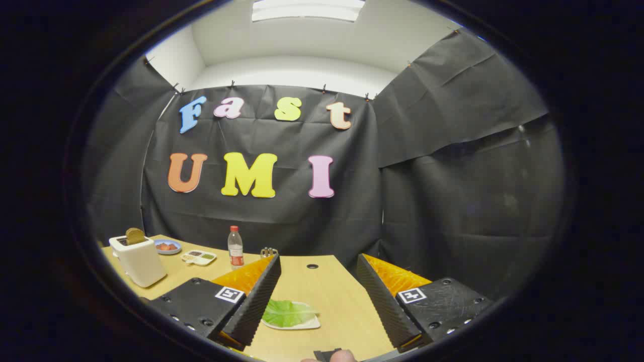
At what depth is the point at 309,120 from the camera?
3.630 ft

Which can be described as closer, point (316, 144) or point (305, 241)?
point (305, 241)

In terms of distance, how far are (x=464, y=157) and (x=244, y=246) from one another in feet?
4.309

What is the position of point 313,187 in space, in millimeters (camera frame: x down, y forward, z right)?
(30, 1039, -87)

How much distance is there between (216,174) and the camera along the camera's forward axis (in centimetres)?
88.0

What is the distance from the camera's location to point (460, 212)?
0.494 m

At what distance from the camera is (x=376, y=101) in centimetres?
116.7

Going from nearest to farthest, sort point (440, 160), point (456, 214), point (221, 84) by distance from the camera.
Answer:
point (456, 214) < point (440, 160) < point (221, 84)

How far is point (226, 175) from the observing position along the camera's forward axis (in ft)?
2.966

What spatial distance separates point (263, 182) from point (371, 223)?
2.532 feet

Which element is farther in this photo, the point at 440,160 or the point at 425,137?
the point at 425,137

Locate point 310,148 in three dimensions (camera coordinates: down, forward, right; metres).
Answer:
(-0.279, 1.083, -0.110)

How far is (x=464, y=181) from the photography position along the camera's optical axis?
0.495 meters

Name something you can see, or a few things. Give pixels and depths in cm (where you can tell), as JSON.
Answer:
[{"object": "clear bottle", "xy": [235, 247]}, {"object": "blue plate", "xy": [167, 246]}, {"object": "light wooden table", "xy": [327, 291], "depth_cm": 43.3}, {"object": "divided white dish", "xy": [198, 257]}, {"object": "leafy greens", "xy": [286, 311]}, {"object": "cream toaster", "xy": [139, 259]}]

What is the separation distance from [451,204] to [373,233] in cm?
60.7

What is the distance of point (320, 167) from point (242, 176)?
1.688ft

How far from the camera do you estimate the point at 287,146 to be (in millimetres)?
1046

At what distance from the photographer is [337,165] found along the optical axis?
42.66 inches
